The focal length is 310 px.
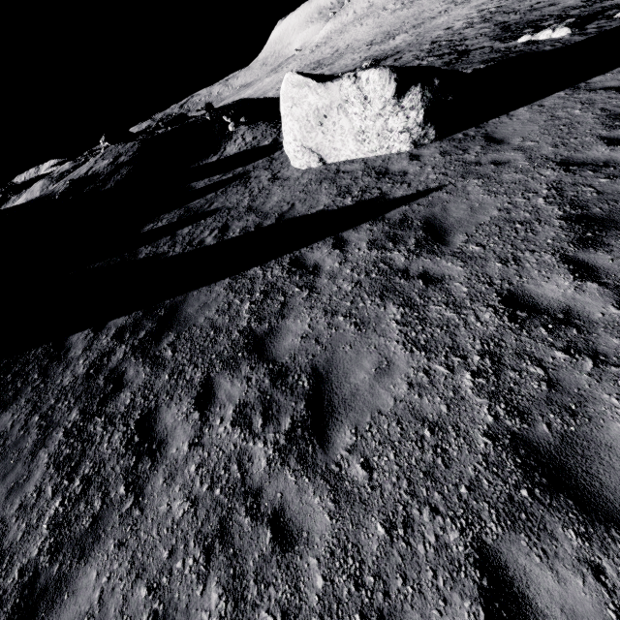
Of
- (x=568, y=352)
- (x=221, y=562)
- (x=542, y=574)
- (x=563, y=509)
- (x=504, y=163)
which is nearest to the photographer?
(x=542, y=574)

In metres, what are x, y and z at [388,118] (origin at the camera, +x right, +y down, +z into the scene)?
(2.20, -5.33, 8.64)

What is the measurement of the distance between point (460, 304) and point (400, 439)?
223 centimetres

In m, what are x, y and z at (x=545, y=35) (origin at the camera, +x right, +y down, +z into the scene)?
(10.17, -11.84, 13.36)

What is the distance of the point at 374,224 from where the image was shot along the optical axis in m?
6.89

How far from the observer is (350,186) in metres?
8.72

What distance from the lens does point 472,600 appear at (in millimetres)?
2512

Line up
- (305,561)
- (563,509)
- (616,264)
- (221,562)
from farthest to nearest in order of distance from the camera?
(616,264) > (221,562) > (305,561) > (563,509)

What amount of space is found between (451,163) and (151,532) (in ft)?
30.5

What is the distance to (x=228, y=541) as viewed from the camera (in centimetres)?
338

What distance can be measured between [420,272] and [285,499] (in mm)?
3989

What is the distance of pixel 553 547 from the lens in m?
2.57

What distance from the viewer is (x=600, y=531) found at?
2551mm

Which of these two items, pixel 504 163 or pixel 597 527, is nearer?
pixel 597 527

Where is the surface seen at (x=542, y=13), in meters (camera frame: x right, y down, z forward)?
(13.14, -16.82, 17.56)

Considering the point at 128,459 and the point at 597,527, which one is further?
the point at 128,459

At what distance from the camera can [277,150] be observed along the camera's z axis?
45.8 ft

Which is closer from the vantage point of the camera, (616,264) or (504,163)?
(616,264)

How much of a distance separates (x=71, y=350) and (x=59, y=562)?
14.4 feet

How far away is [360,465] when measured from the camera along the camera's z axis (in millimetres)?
3482

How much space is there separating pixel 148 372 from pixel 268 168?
9679 mm

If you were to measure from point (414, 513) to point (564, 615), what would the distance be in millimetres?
1169

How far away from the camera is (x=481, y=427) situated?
336 centimetres
